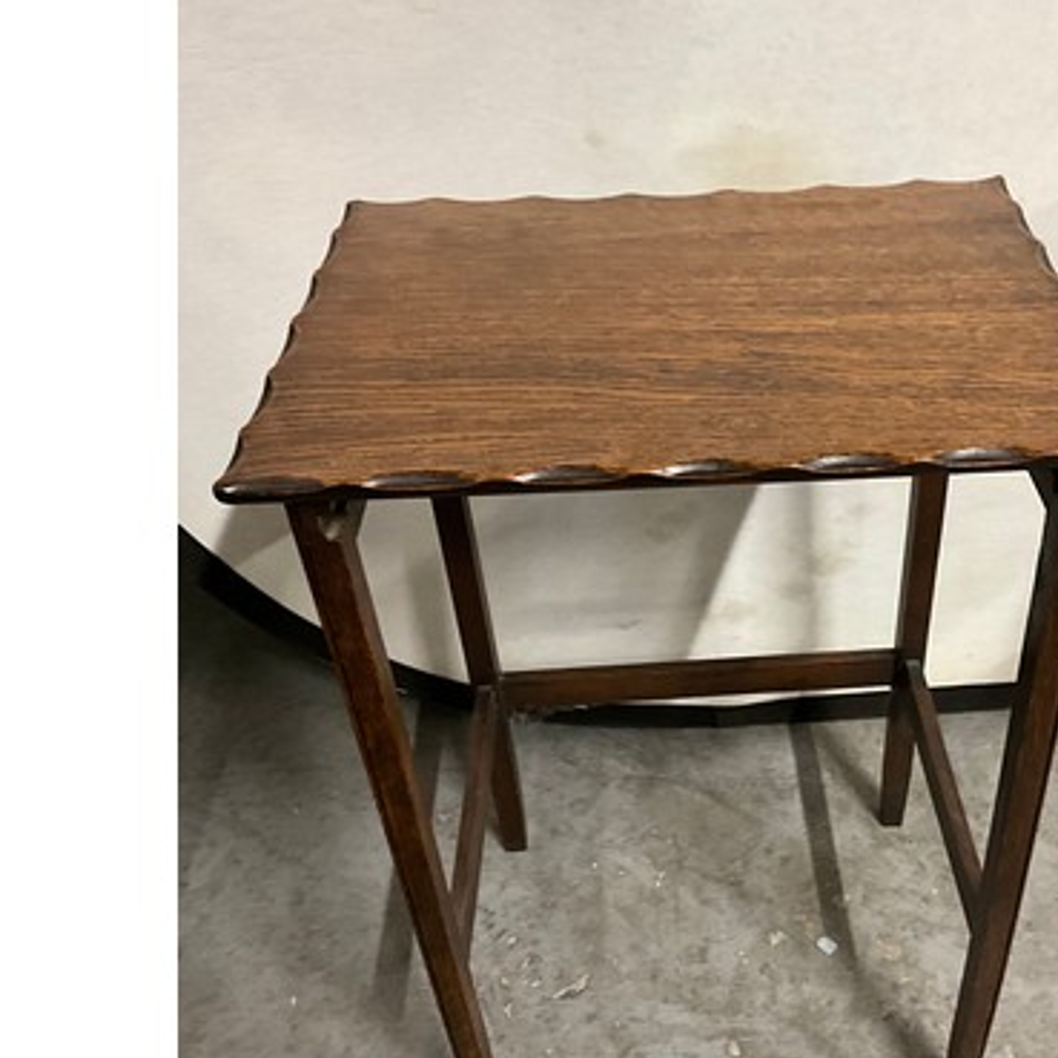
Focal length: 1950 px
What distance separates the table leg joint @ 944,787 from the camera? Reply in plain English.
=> Close to 1.22 m.
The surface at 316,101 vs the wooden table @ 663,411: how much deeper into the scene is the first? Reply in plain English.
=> by 0.27 m
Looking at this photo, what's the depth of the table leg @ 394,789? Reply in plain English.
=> Roughly 1.03 m from the viewpoint.
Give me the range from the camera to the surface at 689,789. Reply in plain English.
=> Close to 1.50 m.
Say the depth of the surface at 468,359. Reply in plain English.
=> Maybe 0.98 m.
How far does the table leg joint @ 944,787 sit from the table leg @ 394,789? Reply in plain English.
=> 0.37 m or so.
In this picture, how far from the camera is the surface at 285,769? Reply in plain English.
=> 1.54 m or so.
